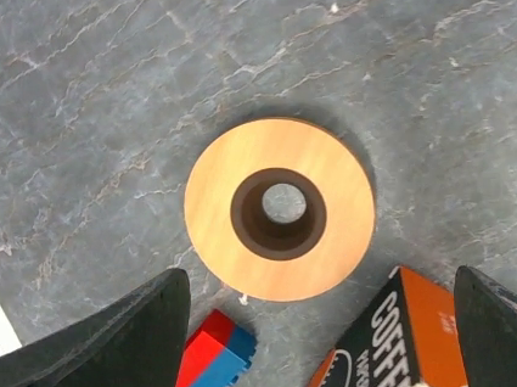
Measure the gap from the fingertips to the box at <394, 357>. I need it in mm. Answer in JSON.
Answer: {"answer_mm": 150}
